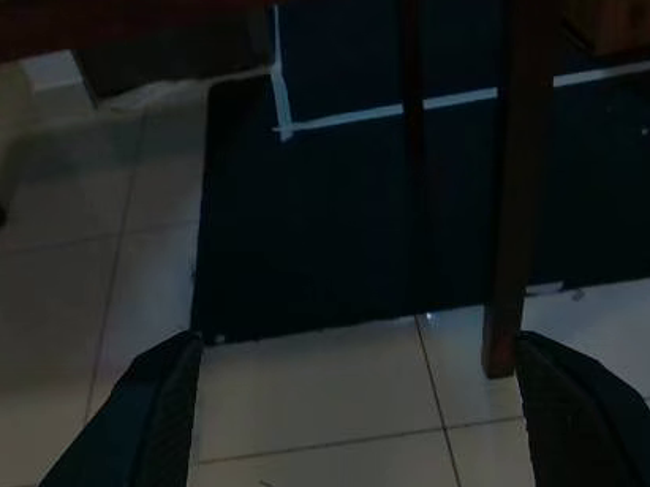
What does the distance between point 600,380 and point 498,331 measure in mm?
796

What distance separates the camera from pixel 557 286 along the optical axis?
1.032 m

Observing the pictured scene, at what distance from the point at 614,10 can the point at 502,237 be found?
0.918m

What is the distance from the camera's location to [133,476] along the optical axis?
72 mm

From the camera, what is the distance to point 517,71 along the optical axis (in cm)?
60.0

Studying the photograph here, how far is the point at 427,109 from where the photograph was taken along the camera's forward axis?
1427mm

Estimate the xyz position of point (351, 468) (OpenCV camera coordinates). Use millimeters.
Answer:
(36, 306, 866)

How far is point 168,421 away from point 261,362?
944mm

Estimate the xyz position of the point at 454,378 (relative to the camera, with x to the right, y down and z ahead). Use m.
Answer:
(0.187, 0.197, 0.943)

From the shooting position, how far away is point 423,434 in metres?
0.888

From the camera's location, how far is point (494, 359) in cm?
90.5

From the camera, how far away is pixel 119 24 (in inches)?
20.33

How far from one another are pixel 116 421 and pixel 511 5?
561mm

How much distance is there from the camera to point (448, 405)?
914 millimetres

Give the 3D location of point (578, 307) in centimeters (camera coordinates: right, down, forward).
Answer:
(38.4, 9.8, 100.0)

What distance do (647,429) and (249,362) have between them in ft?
3.148

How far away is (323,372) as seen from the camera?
0.983 meters

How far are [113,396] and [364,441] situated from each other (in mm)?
848
